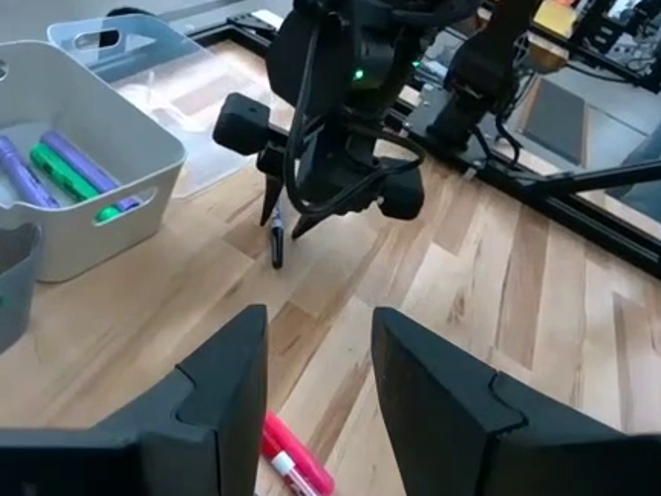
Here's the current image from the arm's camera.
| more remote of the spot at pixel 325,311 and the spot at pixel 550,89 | The spot at pixel 550,89 |
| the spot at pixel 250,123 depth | 400 millimeters |
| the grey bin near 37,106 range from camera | 443 millimeters |
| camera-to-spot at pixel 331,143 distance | 381 millimeters |
